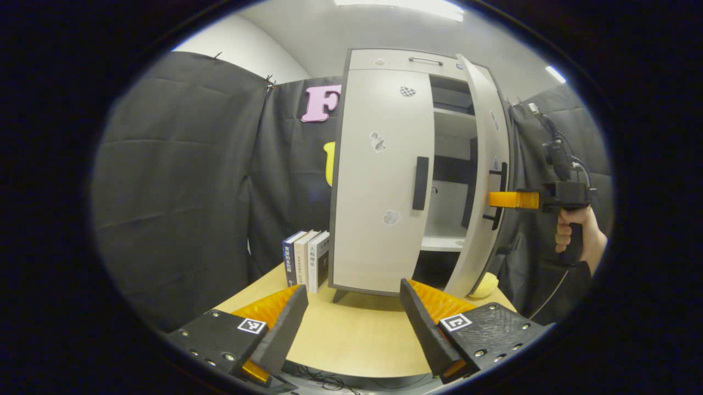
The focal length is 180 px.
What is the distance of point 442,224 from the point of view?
2.343 ft

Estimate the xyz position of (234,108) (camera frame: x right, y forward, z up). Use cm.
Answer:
(-72.6, 77.4, 65.3)

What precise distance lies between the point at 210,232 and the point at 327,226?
0.70 meters

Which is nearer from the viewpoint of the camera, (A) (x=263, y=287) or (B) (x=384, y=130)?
(B) (x=384, y=130)

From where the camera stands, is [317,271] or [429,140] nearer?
[429,140]

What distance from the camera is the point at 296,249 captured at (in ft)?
2.00

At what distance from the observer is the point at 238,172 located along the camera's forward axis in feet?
2.98

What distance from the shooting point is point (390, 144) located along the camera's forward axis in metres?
0.45

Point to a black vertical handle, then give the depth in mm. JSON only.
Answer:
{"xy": [420, 182], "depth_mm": 411}

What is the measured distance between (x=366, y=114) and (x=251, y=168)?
2.939ft

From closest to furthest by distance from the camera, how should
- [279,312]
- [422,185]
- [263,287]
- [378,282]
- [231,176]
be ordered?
[279,312] → [422,185] → [378,282] → [263,287] → [231,176]

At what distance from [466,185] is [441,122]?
35.3cm

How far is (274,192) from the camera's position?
101.1 centimetres

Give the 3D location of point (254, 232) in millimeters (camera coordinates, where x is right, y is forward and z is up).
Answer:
(-652, 1045, -253)

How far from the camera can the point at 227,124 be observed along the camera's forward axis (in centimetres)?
76.6

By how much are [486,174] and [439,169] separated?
1.427 ft

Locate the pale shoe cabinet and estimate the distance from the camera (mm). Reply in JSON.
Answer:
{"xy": [379, 164], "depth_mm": 461}

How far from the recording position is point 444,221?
0.72m

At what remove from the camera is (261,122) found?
0.99 meters

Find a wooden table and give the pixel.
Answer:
[351,340]
